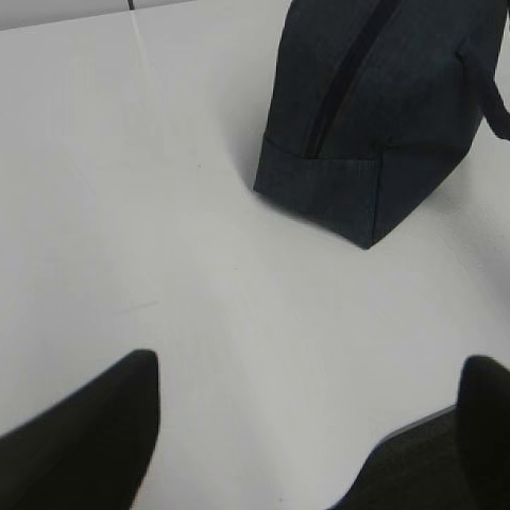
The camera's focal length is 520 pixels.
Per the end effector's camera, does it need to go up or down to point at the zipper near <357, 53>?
Up.
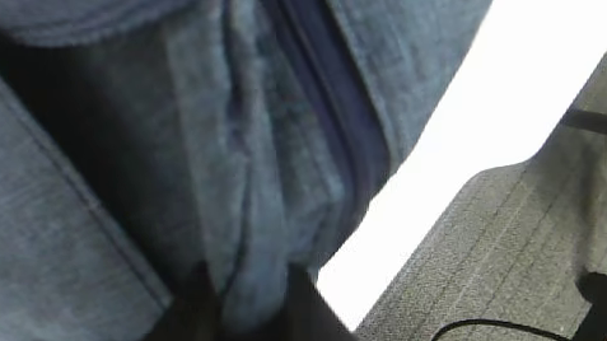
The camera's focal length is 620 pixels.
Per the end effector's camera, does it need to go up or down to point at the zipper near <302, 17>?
Up.
